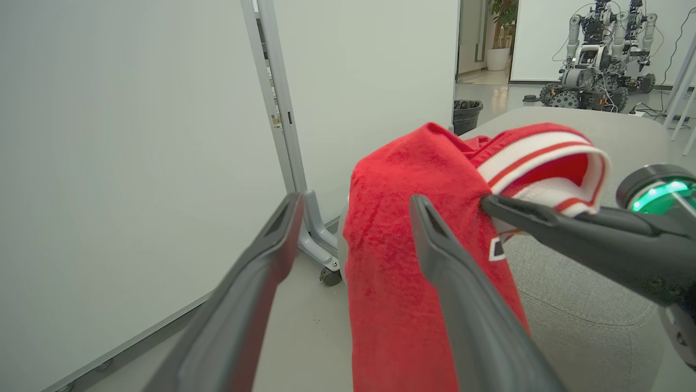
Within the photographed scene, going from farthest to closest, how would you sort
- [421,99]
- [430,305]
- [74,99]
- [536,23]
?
[536,23] → [421,99] → [74,99] → [430,305]

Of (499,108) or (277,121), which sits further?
(499,108)

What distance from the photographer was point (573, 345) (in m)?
0.310

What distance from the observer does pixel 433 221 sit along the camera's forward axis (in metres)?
0.091

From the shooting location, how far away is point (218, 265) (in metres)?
0.747

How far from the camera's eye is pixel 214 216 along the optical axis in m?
0.705

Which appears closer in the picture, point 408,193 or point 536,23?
point 408,193

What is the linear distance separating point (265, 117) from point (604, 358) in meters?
0.796

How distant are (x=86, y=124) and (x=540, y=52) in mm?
4413

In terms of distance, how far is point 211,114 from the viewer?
0.636 metres

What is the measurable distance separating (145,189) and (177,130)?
147mm

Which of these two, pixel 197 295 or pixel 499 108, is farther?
pixel 499 108

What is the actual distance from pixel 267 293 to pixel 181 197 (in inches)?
26.93

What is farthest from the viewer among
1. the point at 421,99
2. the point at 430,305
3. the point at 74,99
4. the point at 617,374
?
the point at 421,99

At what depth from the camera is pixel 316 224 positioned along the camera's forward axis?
932mm

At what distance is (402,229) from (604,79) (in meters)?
3.197

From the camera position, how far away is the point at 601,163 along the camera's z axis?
0.112 metres

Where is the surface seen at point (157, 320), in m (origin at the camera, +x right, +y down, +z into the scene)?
(-0.494, 0.342, 0.668)

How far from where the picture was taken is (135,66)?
1.678ft

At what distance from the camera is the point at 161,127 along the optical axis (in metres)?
0.571

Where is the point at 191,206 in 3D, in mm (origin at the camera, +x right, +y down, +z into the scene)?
(-392, 46, 657)

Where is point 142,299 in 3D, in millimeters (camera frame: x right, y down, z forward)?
(-503, 270, 629)

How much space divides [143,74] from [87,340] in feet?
1.986
